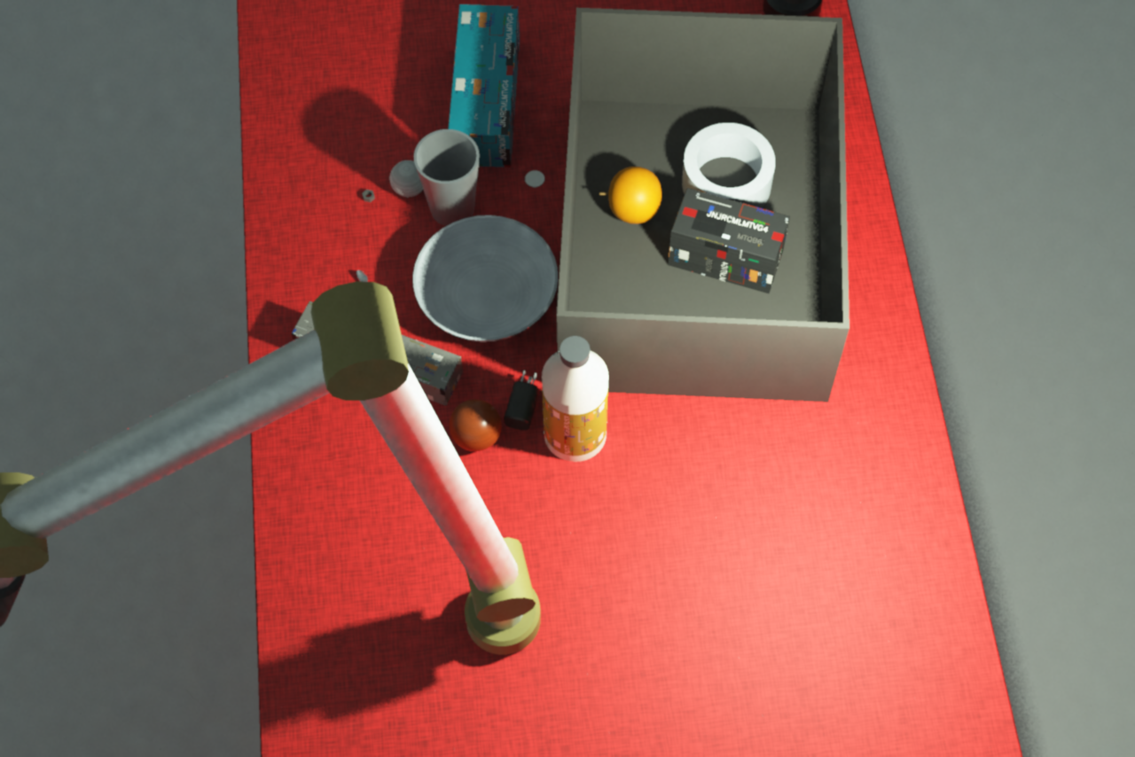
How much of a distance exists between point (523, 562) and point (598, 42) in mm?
652

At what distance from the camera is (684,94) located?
2.125 meters

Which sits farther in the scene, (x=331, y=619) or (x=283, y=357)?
(x=331, y=619)

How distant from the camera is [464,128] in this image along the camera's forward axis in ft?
6.732

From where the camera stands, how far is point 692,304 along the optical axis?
6.613 feet

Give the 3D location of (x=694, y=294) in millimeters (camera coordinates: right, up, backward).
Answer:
(146, 96, -2021)

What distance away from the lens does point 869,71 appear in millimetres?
3210

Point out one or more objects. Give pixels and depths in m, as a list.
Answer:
- cup [446,166]: 2.049 m
- ball [475,425]: 1.891 m

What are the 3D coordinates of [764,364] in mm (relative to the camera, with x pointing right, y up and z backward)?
(211, 15, -1890)

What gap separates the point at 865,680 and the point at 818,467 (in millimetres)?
242

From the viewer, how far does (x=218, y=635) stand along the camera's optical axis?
8.946ft

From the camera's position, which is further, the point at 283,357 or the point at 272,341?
the point at 272,341

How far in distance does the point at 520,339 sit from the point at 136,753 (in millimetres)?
1063

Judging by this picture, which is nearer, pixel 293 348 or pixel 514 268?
pixel 293 348

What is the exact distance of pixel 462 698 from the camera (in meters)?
1.809

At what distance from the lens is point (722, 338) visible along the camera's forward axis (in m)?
1.842

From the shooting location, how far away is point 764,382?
1926 mm

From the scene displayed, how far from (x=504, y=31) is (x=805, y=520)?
2.275 ft
